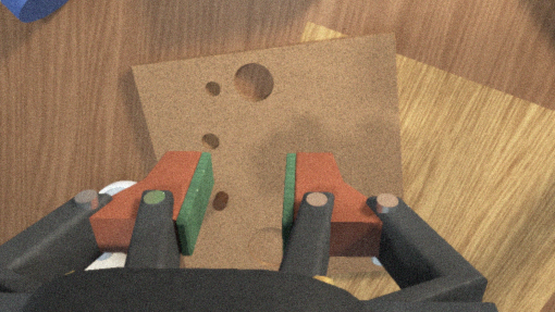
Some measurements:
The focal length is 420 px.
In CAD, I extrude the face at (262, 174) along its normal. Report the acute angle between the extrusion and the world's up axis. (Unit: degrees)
0
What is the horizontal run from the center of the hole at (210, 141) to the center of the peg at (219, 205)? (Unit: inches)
2
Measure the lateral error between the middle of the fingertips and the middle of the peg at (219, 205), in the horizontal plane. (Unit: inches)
6
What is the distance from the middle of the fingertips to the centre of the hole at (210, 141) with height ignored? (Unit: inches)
4
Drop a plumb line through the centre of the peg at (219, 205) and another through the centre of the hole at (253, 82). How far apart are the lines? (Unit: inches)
4
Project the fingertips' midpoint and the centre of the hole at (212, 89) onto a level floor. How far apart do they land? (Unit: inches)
3
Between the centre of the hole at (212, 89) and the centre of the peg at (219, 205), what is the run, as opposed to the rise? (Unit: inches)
4
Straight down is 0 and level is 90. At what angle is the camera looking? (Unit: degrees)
26
